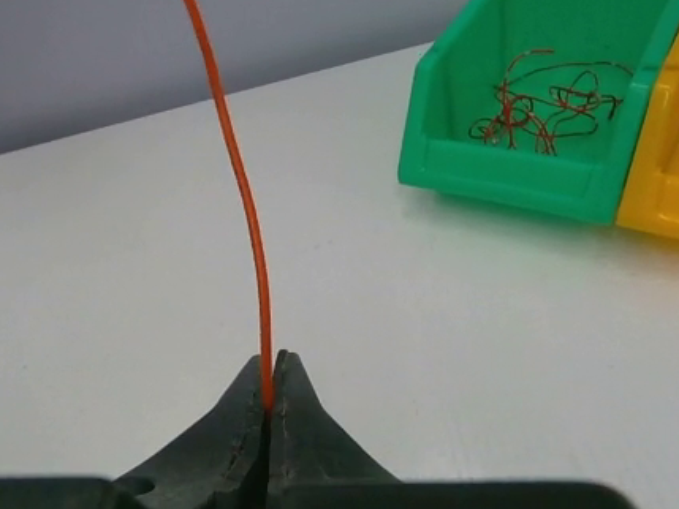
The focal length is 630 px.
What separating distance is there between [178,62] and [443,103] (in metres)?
0.273

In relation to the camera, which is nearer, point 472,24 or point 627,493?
point 627,493

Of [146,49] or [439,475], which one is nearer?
[439,475]

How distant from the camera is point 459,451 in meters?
0.278

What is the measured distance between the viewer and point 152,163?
1.597ft

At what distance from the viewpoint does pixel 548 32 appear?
17.34 inches

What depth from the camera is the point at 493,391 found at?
11.67 inches

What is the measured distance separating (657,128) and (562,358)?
116mm

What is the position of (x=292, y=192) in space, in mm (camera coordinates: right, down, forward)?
(-33, -42, 428)

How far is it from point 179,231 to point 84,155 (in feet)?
0.511

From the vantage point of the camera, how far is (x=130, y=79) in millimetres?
549

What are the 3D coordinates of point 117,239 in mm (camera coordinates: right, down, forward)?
(-155, -10, 430)

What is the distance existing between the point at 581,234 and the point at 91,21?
1.361 feet

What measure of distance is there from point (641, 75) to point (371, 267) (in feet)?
0.546

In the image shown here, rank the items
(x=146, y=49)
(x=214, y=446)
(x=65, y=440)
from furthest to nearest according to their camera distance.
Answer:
(x=146, y=49) > (x=65, y=440) > (x=214, y=446)

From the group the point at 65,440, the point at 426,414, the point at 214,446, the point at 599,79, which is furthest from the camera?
the point at 599,79

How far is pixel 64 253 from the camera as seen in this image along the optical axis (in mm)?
431

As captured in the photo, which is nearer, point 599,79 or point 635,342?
point 635,342

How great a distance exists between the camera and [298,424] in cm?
9.6

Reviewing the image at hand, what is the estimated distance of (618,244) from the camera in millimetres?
344

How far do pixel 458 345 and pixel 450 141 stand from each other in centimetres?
11.7

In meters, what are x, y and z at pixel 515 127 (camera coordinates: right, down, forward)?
(0.114, -0.082, 0.420)

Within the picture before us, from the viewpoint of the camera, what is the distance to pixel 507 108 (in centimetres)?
42.7
